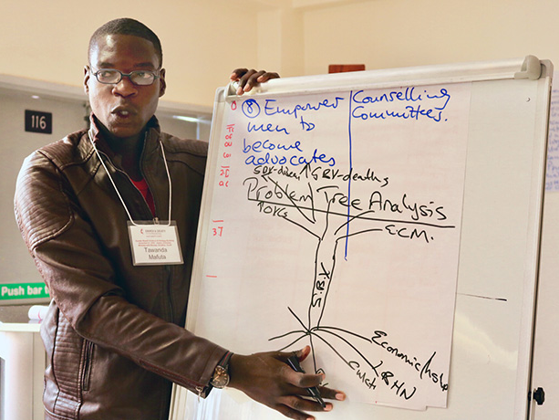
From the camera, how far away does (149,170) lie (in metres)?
1.50

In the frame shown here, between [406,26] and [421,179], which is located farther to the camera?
[406,26]

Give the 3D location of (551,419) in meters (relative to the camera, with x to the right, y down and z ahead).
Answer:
(1.26, 0.97, 2.82)

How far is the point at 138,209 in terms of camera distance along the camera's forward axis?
1443mm

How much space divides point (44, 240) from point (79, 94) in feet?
7.46

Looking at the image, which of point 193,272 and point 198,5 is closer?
point 193,272

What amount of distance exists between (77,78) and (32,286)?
3.88ft

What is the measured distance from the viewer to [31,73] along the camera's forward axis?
10.2 ft

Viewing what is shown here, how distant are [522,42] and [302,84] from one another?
2315 mm

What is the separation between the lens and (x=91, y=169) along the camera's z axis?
1423 mm

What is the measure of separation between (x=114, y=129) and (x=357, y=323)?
2.35ft

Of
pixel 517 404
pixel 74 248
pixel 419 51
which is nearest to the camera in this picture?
pixel 517 404

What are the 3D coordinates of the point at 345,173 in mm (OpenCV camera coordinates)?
(146, -82, 1346)

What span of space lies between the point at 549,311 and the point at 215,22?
2.69m

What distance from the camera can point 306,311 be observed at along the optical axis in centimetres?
132

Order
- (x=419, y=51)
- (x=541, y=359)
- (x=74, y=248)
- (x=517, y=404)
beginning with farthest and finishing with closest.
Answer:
(x=419, y=51), (x=541, y=359), (x=74, y=248), (x=517, y=404)

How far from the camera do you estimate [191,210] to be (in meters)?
1.57

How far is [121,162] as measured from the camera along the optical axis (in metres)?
1.50

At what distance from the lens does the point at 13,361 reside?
2287 millimetres

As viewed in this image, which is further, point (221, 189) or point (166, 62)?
point (166, 62)

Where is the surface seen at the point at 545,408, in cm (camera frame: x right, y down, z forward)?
(124, 92, 284)

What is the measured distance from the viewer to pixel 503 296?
114 cm
